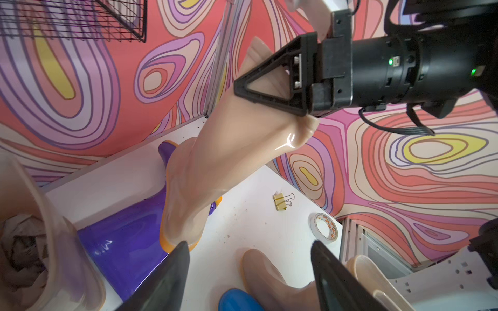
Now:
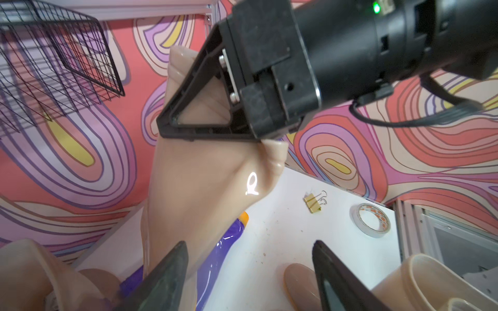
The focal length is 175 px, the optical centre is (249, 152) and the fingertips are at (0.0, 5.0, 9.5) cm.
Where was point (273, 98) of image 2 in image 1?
[328, 94]
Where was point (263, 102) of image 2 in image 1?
[323, 94]
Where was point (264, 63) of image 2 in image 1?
[330, 75]
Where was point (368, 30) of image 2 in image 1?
[383, 72]
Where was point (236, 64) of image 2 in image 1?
[305, 65]
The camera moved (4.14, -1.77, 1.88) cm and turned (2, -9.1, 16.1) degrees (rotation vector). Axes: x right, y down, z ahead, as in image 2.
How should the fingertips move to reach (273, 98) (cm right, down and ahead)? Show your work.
Match in image 1: (328, 94)
Lens distortion: small
With the camera's turn undone = (328, 94) rotated by (-2, 9.1, -16.1) degrees = (342, 71)
Parallax in x = 342 − 273 = 69 px
Pixels from centre = 342 − 249 = 93 px
Depth = (focal length × move right − pixels from centre × move ahead) ÷ parallax = (175 × 4.14 − 93 × 1.88) ÷ 69 = (724.5 − 174.84) ÷ 69 = 549.66 ÷ 69 = 8.0 cm
Right of the camera ≈ 1.1 cm
Down from the camera ≈ -2.3 cm
Offset = (right, down, depth) − fingertips = (1.1, -2.3, 8.0) − (0.0, 5.0, 9.5) = (1.1, -7.3, -1.5) cm
Would the fingertips close on that exact spot? no
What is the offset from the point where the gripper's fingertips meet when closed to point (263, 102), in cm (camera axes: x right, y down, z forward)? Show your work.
Match in image 1: (323, 94)
Lens distortion: small
With the camera's turn undone = (323, 94) rotated by (-2, 9.1, -16.1) degrees = (337, 73)
Parallax in x = 337 − 263 = 74 px
Pixels from centre = 337 − 249 = 88 px
Depth = (focal length × move right − pixels from centre × move ahead) ÷ parallax = (175 × 4.14 − 88 × 1.88) ÷ 74 = (724.5 − 165.44) ÷ 74 = 559.06 ÷ 74 = 7.6 cm
Right of the camera ≈ 0.6 cm
Down from the camera ≈ -2.0 cm
Offset = (right, down, depth) − fingertips = (0.6, -2.0, 7.6) − (0.0, 5.0, 9.5) = (0.6, -7.0, -1.9) cm
Would the fingertips close on that exact spot? no
